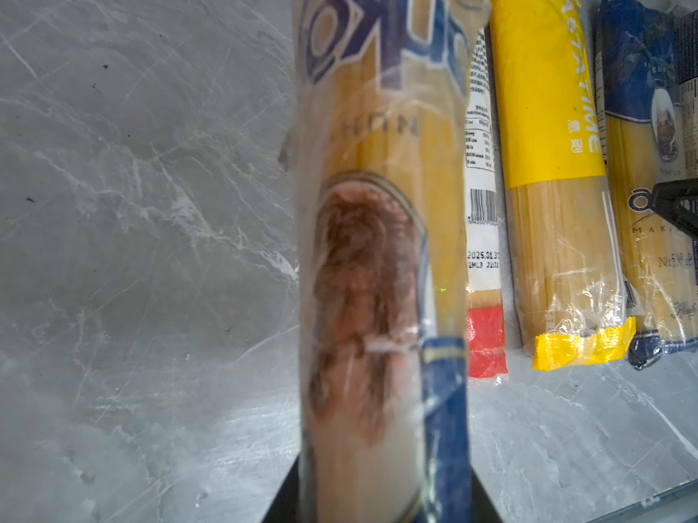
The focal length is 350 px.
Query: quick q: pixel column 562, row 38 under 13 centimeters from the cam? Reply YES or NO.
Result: NO
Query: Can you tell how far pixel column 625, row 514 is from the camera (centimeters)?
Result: 27
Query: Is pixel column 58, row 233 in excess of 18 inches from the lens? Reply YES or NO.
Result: NO
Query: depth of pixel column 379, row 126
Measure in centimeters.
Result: 6
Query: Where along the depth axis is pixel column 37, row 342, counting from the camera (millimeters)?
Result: 186
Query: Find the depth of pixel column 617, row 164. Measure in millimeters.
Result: 257
